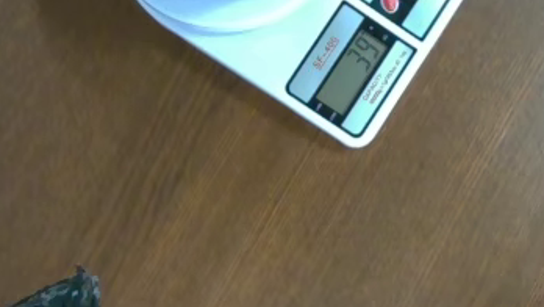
quick q: the spot at (322,155) under 10 cm from the cam? Reply YES or NO.
NO
Is the spot at (36,124) less than 23 cm from the camera? Reply YES or NO.
NO
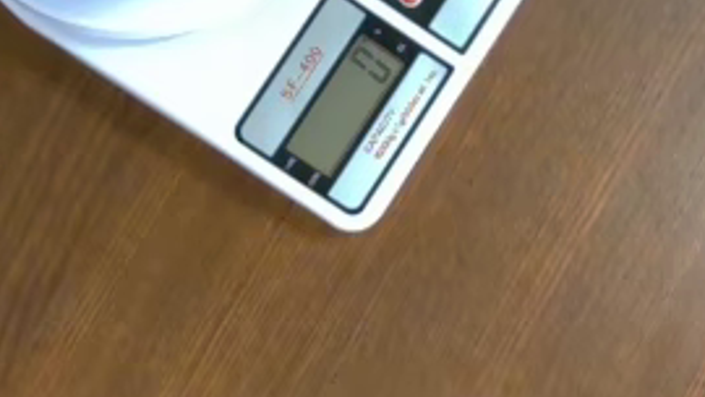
quick q: the spot at (620,40) under 15 cm from the cam? Reply YES or NO.
NO
Is the spot at (557,312) less than 70 cm from the camera? Reply YES or NO.
YES
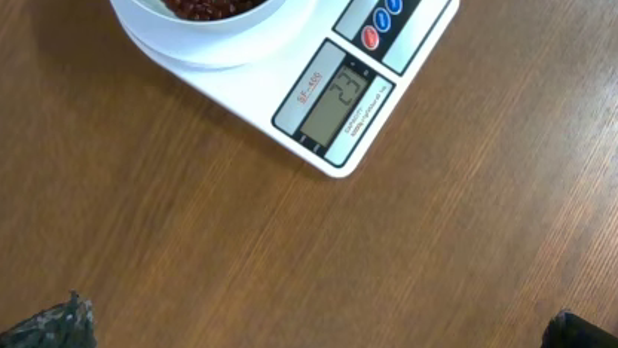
quick q: the spot at (470,180) under 80 cm from the cam? Reply YES or NO.
YES
Is the spot at (486,179) less than 10 cm from the camera? Reply YES or NO.
NO
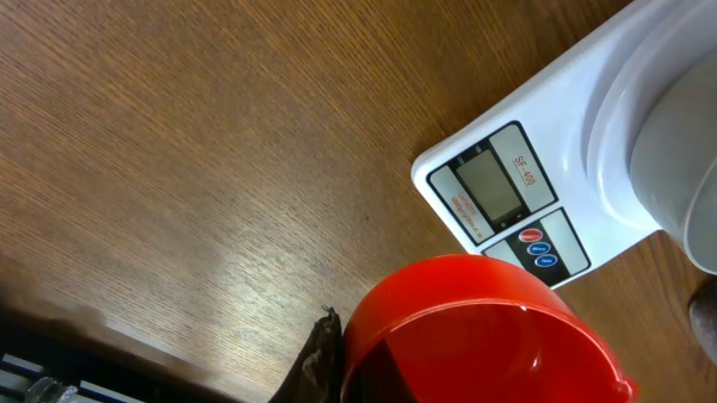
quick q: the spot at (488,94) under 50 cm from the cam? Reply YES or NO.
YES
Is the spot at (542,70) less than 12 cm from the camera? Reply YES or NO.
NO
